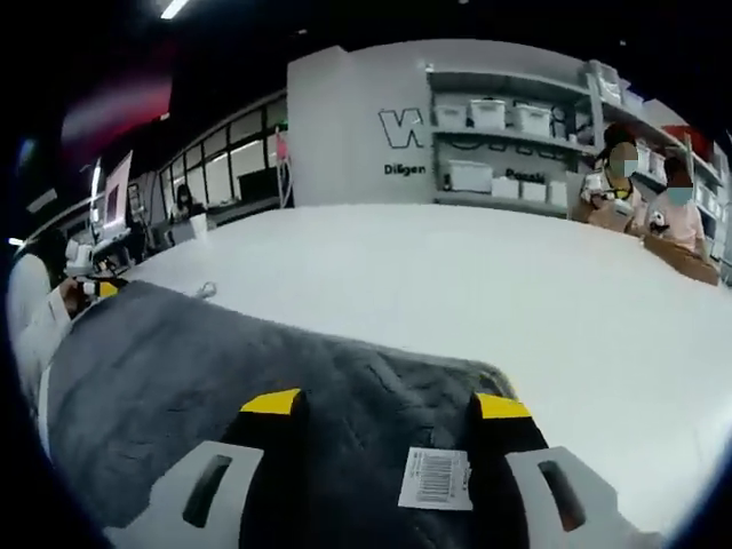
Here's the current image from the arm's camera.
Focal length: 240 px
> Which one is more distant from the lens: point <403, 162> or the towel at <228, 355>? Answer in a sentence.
Of the two, point <403, 162> and the towel at <228, 355>, the farther is point <403, 162>.
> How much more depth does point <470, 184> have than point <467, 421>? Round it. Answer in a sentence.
The distance from the camera to point <470, 184> minus the distance to point <467, 421> comes out to 179 cm.
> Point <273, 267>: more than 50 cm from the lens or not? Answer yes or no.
no
